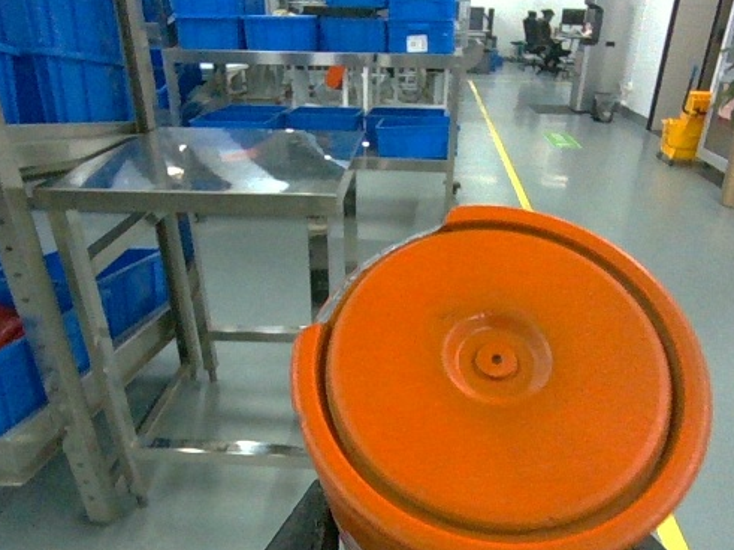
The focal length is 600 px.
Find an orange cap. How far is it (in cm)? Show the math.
Position in the image: (503, 396)
Endpoints: (365, 271), (649, 531)
Size in the image = √((649 - 365)² + (531 - 271)²) = 385 px
True size ≈ 4.1 cm
Distance = focal length · true size / size in the image = 600 · 4.1 / 385 = 6.4 cm
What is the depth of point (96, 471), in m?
1.314
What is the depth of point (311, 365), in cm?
6.8
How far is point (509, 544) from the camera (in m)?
0.062
